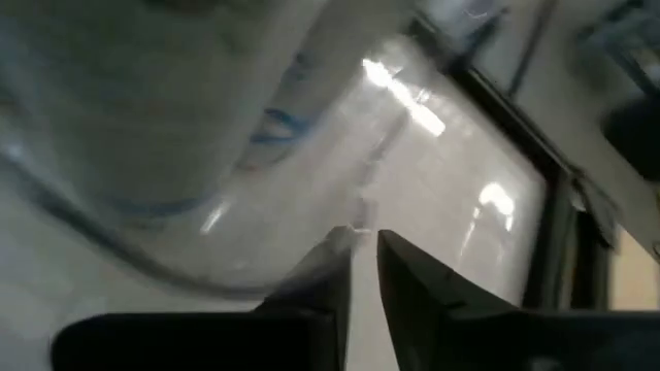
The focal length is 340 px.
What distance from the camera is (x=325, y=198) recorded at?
20.9 centimetres

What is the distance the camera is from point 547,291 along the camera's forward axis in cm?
25.9

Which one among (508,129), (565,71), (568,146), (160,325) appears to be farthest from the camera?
(565,71)

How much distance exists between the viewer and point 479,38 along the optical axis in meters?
0.322

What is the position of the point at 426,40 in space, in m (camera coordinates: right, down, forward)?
(0.087, -0.138, 0.313)

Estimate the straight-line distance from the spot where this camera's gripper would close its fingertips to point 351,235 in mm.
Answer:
99

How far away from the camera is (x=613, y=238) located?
0.325 m

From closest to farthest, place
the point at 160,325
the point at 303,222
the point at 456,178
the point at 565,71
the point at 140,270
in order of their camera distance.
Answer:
the point at 160,325
the point at 140,270
the point at 303,222
the point at 456,178
the point at 565,71

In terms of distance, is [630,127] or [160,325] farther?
[630,127]

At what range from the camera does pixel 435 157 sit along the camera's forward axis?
10.41 inches

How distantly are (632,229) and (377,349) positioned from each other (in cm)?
308.1

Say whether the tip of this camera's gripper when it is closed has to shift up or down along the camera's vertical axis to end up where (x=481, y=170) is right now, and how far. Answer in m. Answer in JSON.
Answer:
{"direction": "up", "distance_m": 0.032}

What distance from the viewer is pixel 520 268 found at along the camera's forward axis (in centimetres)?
26.4

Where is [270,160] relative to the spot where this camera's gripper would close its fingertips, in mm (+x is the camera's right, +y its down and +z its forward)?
(-48, -34, 90)

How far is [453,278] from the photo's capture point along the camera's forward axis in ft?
0.231

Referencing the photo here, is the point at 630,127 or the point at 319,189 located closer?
the point at 319,189

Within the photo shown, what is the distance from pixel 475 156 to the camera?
28.7 cm

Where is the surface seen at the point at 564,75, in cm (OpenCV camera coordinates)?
(194.4, -93.5, 278.8)

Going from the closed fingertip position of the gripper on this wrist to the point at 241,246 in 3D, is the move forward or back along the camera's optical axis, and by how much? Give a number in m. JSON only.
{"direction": "forward", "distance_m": 0.069}

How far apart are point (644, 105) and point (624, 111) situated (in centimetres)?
12.0

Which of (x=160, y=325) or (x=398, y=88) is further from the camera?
(x=398, y=88)

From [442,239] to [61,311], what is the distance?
215 millimetres

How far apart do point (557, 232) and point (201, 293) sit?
29.1 cm

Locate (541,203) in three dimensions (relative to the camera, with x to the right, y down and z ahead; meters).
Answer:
(0.194, 0.016, 0.309)

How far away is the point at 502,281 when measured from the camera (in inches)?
9.85

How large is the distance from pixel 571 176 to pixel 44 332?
403 mm

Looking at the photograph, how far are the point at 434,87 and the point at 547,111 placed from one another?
103.34 inches
